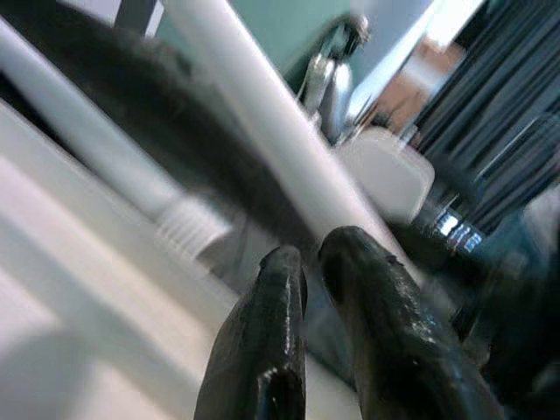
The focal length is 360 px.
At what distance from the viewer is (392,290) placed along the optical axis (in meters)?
0.068

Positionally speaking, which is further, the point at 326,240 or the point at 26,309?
the point at 26,309

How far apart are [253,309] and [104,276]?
0.126m

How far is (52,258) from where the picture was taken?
161mm

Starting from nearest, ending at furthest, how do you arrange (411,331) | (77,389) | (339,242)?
(411,331), (339,242), (77,389)

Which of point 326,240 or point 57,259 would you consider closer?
point 326,240

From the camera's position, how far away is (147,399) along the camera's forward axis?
147mm

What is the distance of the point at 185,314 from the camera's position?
0.174 metres

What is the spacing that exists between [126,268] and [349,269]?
0.132 meters

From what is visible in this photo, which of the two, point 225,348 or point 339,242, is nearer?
point 225,348

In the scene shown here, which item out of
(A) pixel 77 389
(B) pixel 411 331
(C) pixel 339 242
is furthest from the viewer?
(A) pixel 77 389

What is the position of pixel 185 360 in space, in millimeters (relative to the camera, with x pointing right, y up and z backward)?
(-44, -68, -162)

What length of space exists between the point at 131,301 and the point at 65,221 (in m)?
0.052

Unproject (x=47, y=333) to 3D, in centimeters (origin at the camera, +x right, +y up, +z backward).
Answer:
(-9.5, -5.0, -14.3)

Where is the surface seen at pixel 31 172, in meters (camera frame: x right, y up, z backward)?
(-0.128, 0.019, -0.181)

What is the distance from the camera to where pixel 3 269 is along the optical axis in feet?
0.486

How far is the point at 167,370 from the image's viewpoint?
0.512 feet

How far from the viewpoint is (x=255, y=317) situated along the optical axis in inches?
2.66

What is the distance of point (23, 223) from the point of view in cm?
16.2

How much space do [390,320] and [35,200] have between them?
179mm

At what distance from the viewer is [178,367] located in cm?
15.9
